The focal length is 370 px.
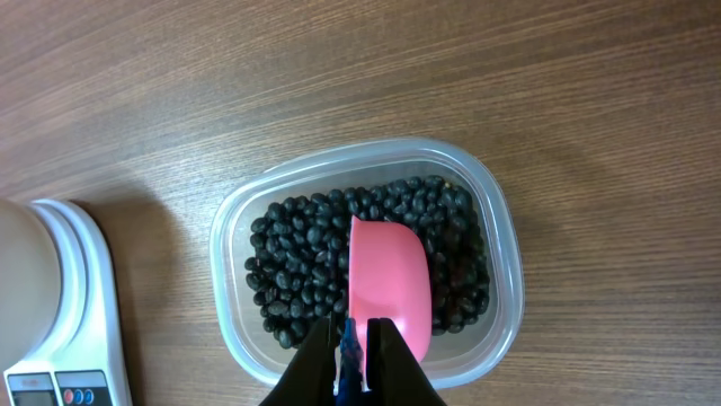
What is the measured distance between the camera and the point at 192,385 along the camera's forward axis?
0.31 m

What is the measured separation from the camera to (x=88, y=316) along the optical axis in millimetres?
314

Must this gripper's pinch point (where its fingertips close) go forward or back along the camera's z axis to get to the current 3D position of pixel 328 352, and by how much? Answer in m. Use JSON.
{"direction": "back", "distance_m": 0.021}

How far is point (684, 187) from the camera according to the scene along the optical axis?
19.3 centimetres

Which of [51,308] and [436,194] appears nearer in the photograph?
[436,194]

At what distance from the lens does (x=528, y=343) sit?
8.59 inches

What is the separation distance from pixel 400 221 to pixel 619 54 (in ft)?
0.51

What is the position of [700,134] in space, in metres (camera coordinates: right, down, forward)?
(0.181, -0.036, 0.191)

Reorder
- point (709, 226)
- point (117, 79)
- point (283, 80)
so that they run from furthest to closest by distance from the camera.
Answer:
point (117, 79)
point (283, 80)
point (709, 226)

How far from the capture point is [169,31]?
31.8cm

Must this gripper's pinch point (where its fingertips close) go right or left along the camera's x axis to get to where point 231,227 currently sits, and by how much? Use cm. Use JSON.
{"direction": "left", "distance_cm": 7.3}

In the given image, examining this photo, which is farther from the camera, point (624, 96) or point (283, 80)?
point (283, 80)

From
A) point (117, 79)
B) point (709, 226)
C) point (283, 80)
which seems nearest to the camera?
point (709, 226)

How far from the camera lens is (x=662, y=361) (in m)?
0.20

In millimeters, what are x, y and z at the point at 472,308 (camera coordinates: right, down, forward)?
(59, 54, 187)

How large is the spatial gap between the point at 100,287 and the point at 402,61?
0.31m

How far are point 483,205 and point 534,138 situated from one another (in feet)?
0.28

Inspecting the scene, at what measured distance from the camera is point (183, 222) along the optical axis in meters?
0.31

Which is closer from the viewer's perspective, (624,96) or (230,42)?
(624,96)

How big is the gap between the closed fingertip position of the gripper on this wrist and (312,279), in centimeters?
13.1

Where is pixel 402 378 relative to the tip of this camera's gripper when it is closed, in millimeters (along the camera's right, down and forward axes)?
(8, -4, -31)

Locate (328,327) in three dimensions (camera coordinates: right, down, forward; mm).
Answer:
(-7, 29, 85)

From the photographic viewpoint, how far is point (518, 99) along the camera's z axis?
0.22m

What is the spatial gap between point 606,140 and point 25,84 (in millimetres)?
537

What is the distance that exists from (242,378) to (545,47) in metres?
0.32

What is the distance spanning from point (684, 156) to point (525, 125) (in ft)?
0.27

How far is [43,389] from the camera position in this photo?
13.38 inches
